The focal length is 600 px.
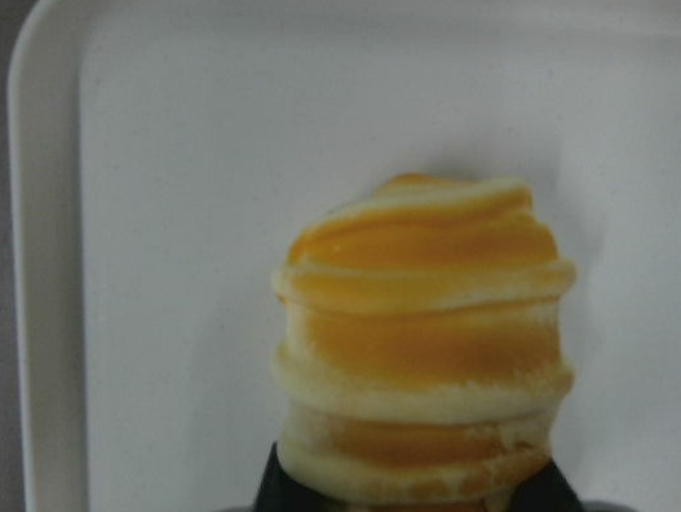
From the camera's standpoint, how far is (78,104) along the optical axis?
144 millimetres

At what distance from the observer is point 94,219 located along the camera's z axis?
0.491ft

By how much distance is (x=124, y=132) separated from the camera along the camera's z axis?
146 millimetres

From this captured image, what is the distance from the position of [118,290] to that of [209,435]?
45mm

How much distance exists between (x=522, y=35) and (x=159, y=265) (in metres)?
0.104

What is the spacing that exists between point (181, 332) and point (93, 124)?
2.17 inches

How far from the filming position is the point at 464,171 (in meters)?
0.147

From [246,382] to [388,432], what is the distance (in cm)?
5.4

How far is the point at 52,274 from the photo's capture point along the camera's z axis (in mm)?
149

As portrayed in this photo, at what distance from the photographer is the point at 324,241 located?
0.398ft

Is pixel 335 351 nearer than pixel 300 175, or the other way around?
pixel 335 351

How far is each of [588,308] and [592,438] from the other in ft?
0.119

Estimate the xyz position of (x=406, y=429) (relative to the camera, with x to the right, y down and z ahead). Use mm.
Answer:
(13, 33, 114)

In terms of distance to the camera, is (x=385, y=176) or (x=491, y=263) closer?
(x=491, y=263)

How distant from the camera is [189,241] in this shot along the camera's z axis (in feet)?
0.494

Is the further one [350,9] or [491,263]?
[350,9]

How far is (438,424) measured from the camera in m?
0.114

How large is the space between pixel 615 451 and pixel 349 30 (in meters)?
0.129

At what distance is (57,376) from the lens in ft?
0.505

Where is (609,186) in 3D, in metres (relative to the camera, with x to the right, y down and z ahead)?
(0.067, -0.017, 0.147)

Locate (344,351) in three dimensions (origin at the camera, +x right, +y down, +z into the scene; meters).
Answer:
(0.001, 0.018, 0.116)
